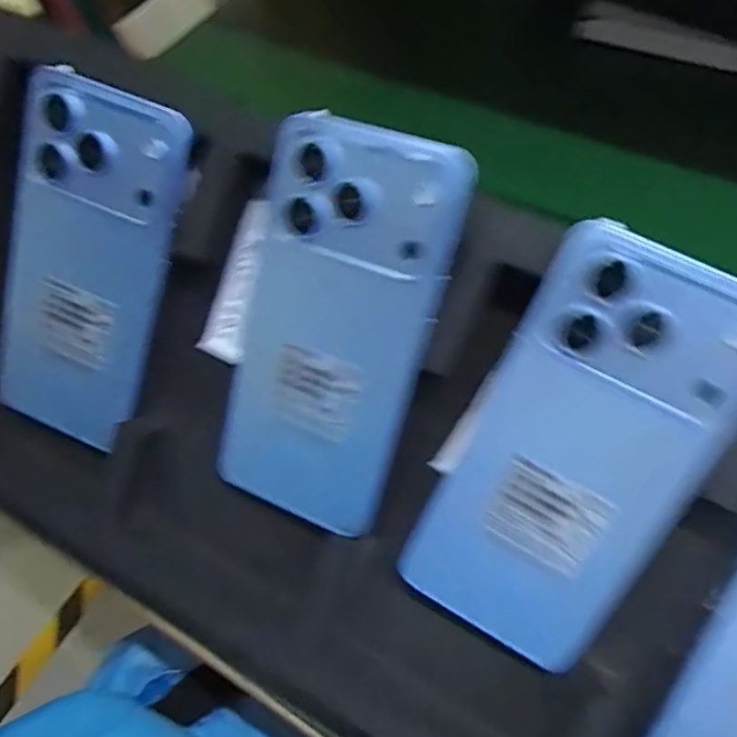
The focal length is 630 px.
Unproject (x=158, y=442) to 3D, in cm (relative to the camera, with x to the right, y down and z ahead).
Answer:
(-10.1, 3.6, 30.0)

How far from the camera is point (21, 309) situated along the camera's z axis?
29.6 centimetres

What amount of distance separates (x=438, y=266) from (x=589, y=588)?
13.5 cm

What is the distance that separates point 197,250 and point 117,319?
0.166ft

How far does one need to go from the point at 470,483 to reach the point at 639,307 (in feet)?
0.298

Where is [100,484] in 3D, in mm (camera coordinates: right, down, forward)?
(-132, 57, 305)

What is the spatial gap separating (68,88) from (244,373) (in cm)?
14.0

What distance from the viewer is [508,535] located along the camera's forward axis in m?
0.248

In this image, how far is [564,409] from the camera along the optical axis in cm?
23.4

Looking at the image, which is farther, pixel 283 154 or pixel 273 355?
pixel 273 355

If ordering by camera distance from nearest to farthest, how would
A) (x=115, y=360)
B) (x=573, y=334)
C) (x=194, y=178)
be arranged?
(x=573, y=334) → (x=194, y=178) → (x=115, y=360)

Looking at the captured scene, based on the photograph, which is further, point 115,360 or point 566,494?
point 115,360

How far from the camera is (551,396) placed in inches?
9.22

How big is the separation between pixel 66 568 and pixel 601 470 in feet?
4.063

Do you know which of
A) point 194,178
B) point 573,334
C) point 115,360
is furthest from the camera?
point 115,360

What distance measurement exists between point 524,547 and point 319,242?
5.67 inches

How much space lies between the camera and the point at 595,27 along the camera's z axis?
62.2 cm

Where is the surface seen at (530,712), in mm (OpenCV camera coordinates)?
(68, 146, 267)

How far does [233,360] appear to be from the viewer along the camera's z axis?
0.286 metres

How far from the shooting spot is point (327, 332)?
255 mm

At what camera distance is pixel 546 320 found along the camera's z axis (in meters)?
0.229

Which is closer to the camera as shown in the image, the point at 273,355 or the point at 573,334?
the point at 573,334

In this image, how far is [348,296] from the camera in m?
0.247
